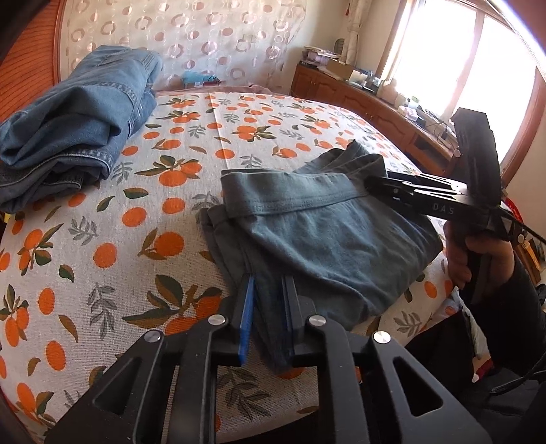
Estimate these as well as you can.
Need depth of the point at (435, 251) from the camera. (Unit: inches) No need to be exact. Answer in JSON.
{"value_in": 6}
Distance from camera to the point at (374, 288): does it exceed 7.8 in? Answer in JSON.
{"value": false}
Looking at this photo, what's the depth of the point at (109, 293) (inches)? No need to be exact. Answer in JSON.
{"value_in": 4}
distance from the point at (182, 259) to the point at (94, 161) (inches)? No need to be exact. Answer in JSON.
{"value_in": 5}
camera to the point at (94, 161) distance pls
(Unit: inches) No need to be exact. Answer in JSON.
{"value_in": 5}
